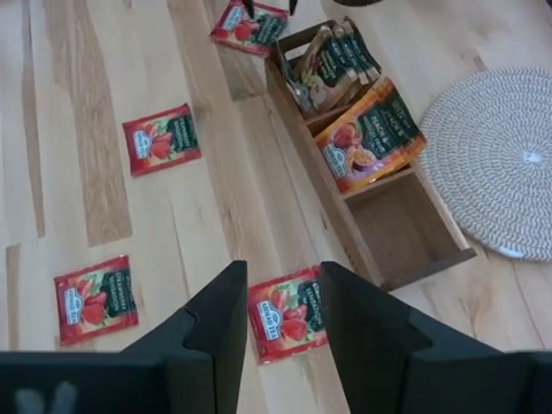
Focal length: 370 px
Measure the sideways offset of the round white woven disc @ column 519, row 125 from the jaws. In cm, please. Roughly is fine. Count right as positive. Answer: 25
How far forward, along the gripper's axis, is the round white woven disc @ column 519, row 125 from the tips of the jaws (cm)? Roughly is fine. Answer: 26
